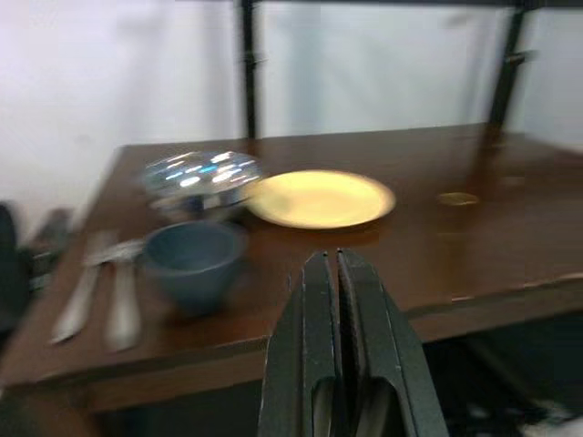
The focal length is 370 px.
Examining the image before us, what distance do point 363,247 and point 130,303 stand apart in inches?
10.31

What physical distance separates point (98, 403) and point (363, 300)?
0.336 metres

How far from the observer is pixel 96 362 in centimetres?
30.3

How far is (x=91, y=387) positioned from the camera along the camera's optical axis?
31.0 centimetres

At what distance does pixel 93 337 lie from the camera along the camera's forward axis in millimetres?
319

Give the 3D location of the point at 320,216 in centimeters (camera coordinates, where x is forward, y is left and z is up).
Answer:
(50.8, -4.0, -0.2)

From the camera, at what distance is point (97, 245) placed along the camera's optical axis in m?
0.438

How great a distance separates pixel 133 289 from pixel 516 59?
1215 millimetres

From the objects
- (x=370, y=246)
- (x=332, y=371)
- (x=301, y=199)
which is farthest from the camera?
(x=301, y=199)

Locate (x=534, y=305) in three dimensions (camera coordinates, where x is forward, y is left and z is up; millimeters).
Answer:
(414, -275, -103)

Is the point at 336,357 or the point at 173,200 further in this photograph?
the point at 173,200

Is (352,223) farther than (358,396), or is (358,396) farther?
(352,223)

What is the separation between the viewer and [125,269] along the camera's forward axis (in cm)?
39.8

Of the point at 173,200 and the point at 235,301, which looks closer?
the point at 235,301

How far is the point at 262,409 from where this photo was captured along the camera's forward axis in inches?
2.38

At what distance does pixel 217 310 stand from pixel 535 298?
0.346 metres

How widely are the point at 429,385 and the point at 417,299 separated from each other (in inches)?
12.46

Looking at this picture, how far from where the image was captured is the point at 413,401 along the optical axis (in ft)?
0.204

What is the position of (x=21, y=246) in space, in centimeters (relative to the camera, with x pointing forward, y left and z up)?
(91.3, 67.1, -7.9)

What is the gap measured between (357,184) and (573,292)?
0.317 metres

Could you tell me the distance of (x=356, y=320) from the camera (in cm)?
7.6

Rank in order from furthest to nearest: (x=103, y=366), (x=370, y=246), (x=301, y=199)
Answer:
(x=301, y=199)
(x=370, y=246)
(x=103, y=366)

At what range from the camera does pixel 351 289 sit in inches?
3.30
